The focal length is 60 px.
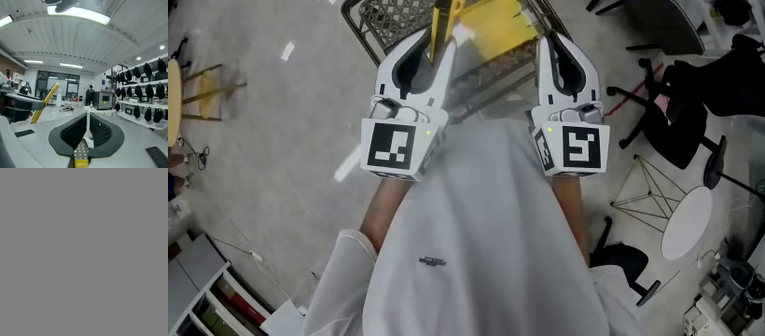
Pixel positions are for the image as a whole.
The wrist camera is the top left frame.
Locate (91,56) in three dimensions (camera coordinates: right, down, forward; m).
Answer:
(0.340, -1.284, 2.657)

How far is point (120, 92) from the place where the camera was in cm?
138.9

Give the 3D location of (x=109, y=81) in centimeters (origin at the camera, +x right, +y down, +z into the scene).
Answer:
(244.8, -21.1, 542.8)

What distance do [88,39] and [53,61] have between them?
2.684m

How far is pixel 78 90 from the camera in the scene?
4.442m

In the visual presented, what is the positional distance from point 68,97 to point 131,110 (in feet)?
13.265

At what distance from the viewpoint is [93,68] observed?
3.940 m

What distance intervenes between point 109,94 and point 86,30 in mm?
1887

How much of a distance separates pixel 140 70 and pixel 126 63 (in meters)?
5.877

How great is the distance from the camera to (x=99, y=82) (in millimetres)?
5046

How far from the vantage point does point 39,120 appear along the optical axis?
5.390 feet

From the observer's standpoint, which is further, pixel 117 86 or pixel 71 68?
pixel 71 68

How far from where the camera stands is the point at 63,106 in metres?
4.083

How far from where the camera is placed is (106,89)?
5.046m

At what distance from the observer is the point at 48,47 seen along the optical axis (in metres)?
2.105

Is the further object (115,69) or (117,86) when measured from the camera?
(115,69)

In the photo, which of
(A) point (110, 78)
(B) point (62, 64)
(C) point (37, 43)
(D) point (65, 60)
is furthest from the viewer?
(A) point (110, 78)
